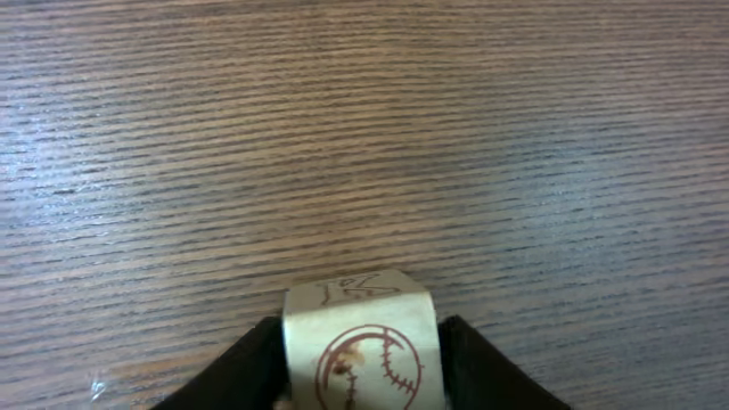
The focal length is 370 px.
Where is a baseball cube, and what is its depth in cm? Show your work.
Position in the image: (360, 326)
Opposite edges: (286, 352), (437, 337)
Apparent span = sqrt((437 - 286)**2 + (352 - 337)**2) = 152 px
True span ~ 3.1 cm
Depth = focal length * true span / apparent span = 370 * 3.1 / 152 = 7.5 cm
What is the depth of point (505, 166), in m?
0.11
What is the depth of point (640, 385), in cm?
12.2
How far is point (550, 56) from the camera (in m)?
0.11
